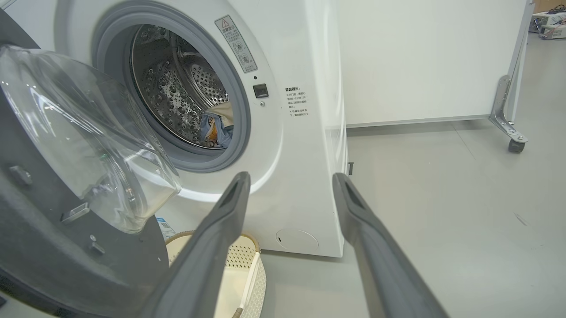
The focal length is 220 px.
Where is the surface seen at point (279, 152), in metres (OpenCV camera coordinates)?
(-0.002, -0.008, 0.363)

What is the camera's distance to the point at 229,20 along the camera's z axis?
0.28m

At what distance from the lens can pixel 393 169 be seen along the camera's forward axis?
29.30 inches

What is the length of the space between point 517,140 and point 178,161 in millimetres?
1002

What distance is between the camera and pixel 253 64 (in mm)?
304

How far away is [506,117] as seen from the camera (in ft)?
2.46

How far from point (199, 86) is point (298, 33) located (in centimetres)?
54.2

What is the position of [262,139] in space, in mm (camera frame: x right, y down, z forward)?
(-31, -31, 375)

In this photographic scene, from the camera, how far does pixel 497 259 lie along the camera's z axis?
45.0cm

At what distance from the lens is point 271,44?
10.51 inches

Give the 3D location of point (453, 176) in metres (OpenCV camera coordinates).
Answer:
(0.537, 0.060, 0.661)

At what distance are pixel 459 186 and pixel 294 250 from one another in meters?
0.52

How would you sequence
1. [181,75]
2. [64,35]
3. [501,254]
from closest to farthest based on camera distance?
1. [64,35]
2. [501,254]
3. [181,75]

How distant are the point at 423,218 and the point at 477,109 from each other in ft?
1.67

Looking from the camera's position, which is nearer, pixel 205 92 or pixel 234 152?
pixel 234 152

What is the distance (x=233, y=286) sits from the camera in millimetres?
533

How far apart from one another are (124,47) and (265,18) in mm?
295

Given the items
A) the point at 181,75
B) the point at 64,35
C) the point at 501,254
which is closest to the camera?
the point at 64,35

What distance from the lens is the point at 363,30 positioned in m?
0.70

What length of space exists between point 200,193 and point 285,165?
9.52 inches

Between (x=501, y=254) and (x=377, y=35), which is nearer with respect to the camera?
(x=501, y=254)

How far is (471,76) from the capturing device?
70.5cm
